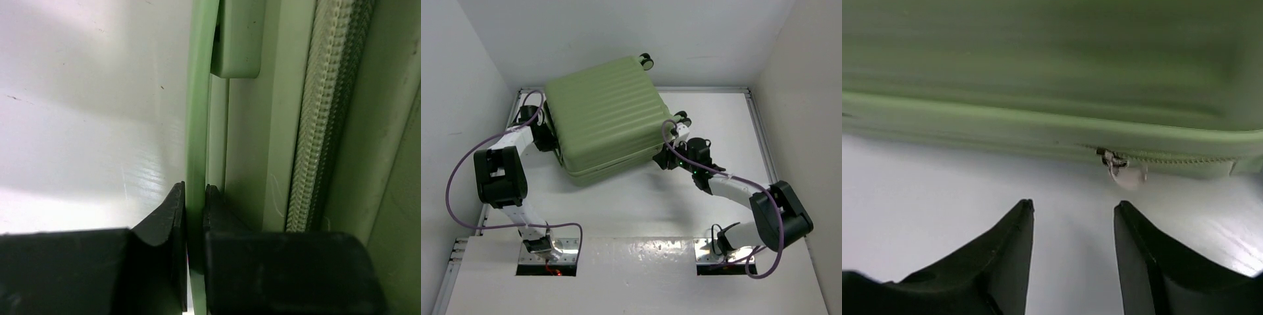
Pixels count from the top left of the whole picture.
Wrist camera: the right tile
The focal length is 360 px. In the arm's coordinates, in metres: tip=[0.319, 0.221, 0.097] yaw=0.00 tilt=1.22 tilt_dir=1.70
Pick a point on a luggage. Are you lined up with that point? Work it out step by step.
Luggage: pixel (1056, 23)
Spot straight below the gripper: (1126, 238)
Offset right in the picture ≈ 0.023 m (measured in the arm's xy plane; from this camera angle, the point appears left of the landing spot)
Offset up in the picture ≈ 0.026 m
Picture right, in the arm's axes = (cos(yaw), sin(yaw)) = (cos(0.00), sin(0.00)) = (1.000, 0.000)
Picture up, in the arm's axes = (-sin(yaw), cos(yaw)) = (0.000, 1.000)
Move = offset right × picture right + offset up × picture up = 0.023 × (1.000, 0.000) + 0.026 × (0.000, 1.000) = (0.023, 0.026) m
Goal = tip + move = (0.319, 0.221) + (0.023, 0.026) = (0.342, 0.247) m
Distance to move = √(0.023² + 0.026²) = 0.035 m
Lined up (within 0.02 m)? 0.035 ≥ 0.02, so no
